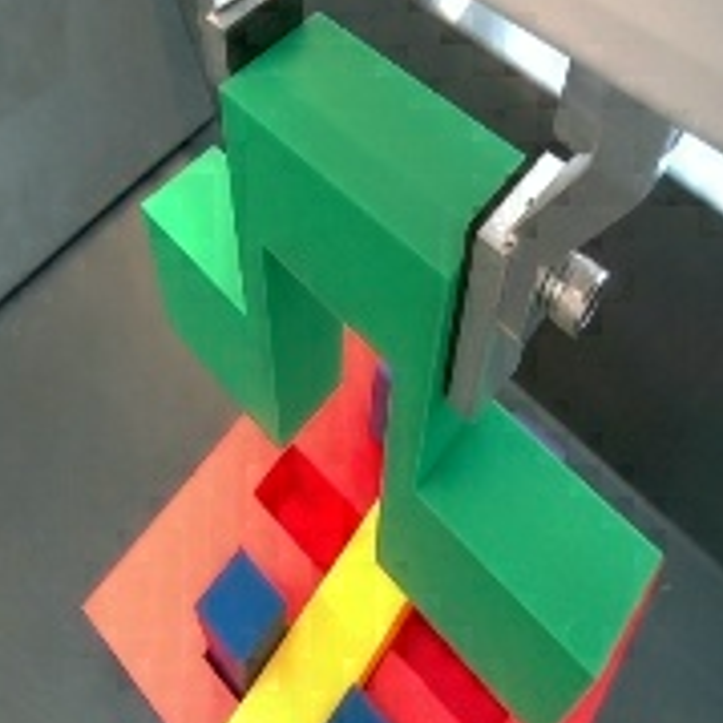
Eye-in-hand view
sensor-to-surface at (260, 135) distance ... 13.3 centimetres
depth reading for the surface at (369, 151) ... 12.6 centimetres
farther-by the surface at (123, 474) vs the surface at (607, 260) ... 6.2 centimetres
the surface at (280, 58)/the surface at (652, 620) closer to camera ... The surface at (280, 58)
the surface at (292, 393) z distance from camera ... 20.1 centimetres
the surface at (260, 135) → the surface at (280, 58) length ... 1.7 centimetres
